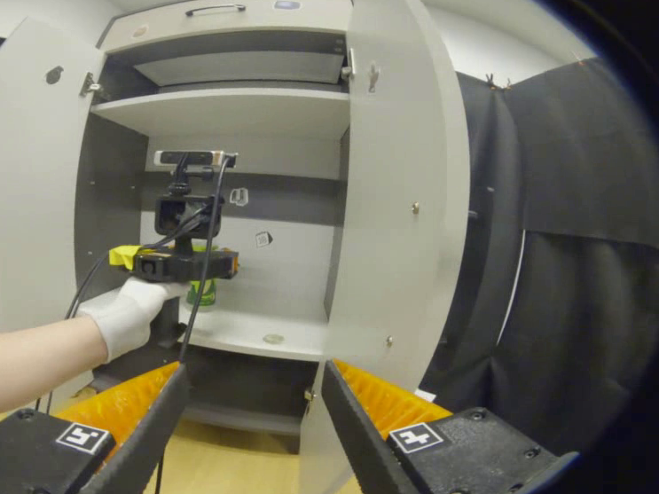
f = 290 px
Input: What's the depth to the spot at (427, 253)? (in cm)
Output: 15.4
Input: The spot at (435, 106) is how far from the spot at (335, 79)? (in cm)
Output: 58.2
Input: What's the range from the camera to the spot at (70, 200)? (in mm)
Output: 328
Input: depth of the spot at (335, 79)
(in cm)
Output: 58.7
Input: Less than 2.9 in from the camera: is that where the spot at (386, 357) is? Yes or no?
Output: no
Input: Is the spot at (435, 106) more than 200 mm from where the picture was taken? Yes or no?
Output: no
